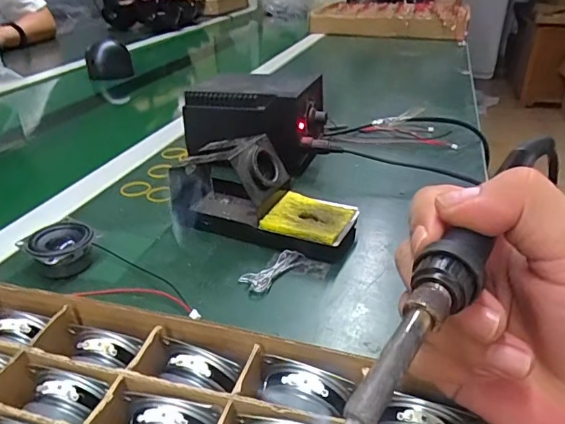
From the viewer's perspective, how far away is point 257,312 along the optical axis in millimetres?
340

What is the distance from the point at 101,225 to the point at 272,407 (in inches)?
11.77

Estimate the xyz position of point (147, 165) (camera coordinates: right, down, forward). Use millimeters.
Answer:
(-160, -55, 563)

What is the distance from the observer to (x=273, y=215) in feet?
1.350

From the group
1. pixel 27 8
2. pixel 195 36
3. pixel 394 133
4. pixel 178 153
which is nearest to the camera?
pixel 178 153

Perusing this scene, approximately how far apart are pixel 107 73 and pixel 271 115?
0.579 meters

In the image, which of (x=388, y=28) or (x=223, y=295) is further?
(x=388, y=28)

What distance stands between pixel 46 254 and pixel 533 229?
33.1 centimetres

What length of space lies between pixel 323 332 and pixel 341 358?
0.307 feet

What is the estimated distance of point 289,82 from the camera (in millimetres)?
1122

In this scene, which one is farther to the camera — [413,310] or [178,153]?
[178,153]

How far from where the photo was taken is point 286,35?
2038mm

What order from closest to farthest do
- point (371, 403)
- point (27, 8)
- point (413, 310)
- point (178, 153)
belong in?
point (371, 403) → point (413, 310) → point (178, 153) → point (27, 8)

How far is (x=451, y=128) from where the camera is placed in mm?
665

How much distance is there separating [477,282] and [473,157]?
490 mm

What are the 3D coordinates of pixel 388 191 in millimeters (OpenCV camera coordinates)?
(112, -22, 506)

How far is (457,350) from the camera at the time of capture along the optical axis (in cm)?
17.7

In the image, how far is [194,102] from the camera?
52.9 cm

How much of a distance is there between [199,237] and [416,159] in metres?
0.311

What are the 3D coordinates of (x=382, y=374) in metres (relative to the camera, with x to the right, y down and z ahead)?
(0.026, 0.043, 0.127)

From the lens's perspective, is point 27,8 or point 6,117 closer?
point 6,117

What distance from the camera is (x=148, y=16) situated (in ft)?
4.870

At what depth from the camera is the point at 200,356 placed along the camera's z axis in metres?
0.235
